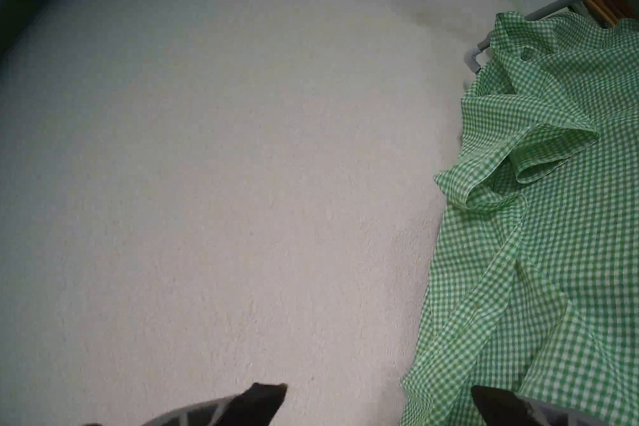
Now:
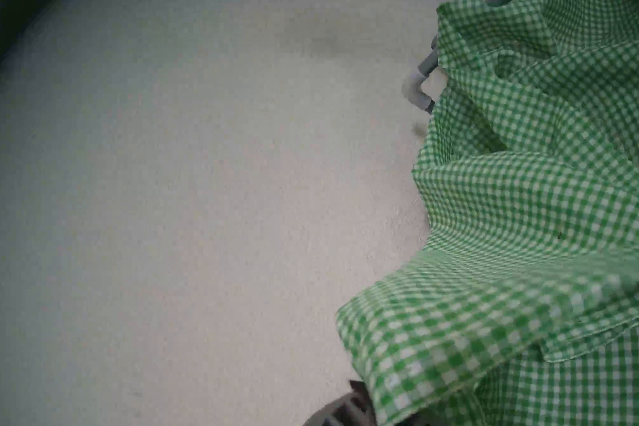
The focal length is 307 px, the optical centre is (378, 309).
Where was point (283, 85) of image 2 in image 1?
[393, 34]
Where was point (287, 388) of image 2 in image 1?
[369, 193]
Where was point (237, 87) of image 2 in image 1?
[369, 26]
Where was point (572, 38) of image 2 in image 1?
[568, 46]
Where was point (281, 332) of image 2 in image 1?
[371, 162]
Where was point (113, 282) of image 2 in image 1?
[294, 98]
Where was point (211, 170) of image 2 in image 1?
[351, 65]
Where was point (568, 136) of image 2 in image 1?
[549, 90]
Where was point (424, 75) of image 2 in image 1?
[480, 50]
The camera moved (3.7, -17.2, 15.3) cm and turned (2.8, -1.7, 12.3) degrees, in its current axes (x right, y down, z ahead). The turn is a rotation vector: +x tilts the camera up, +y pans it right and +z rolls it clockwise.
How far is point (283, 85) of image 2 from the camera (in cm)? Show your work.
In image 1: (393, 34)
Lens distortion: too large to triangulate
Depth ≈ 25.5 cm
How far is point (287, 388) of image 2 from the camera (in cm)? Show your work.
In image 1: (369, 193)
Lens distortion: small
Without the rotation = (369, 193) rotated by (-2.8, 1.7, -12.3) degrees = (356, 213)
Disparity in y = 213 − 388 = -175 px
Pixels from centre = 213 − 309 = -96 px
Depth = (focal length × move down − pixels from centre × move ahead) / disparity = (307 × (-17.2) − (-96) × 15.3) / (-175) = (-5280.4 − (-1468.8)) / (-175) = -3811.6 / (-175) = 21.8 cm
